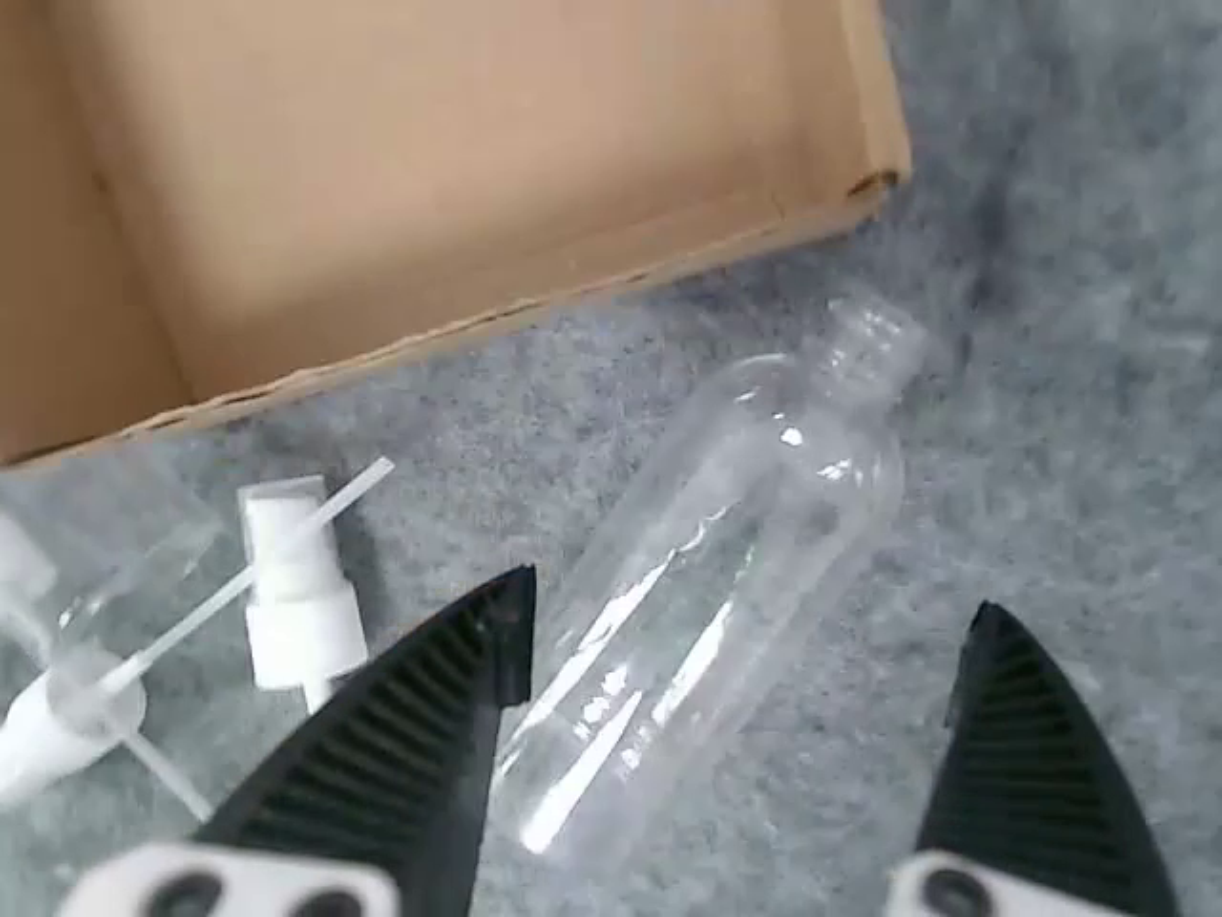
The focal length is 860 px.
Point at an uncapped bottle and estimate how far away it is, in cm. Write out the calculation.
Pixel: (726, 554)
Edge pixels: (610, 514), (800, 645)
Apparent size = √((800 - 610)² + (645 - 514)²) = 231 px
Physical size ≈ 4.8 cm
Depth = focal length · physical size / apparent size = 860 · 4.8 / 231 = 17.9 cm
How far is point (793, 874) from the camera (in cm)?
18.7
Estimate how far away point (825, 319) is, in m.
0.17
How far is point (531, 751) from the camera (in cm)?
19.4
